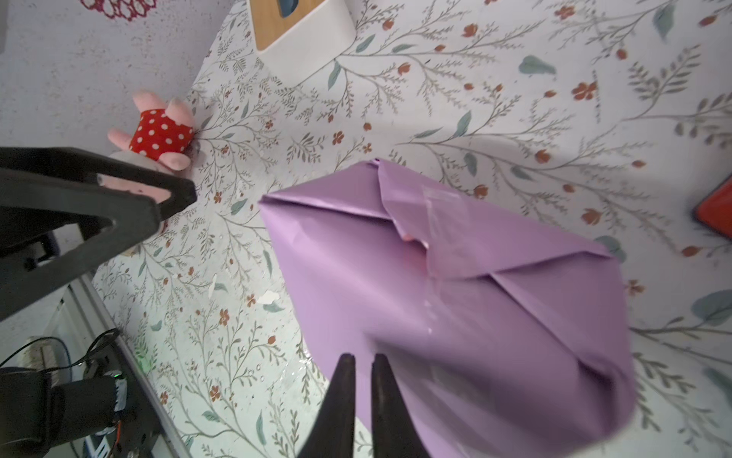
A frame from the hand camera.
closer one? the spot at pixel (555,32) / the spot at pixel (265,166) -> The spot at pixel (555,32).
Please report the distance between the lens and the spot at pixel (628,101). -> 19.8 cm.
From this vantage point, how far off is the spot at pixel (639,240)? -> 17.6 cm.
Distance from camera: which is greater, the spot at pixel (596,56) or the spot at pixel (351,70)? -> The spot at pixel (351,70).
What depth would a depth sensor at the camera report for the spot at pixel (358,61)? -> 32.9 cm.
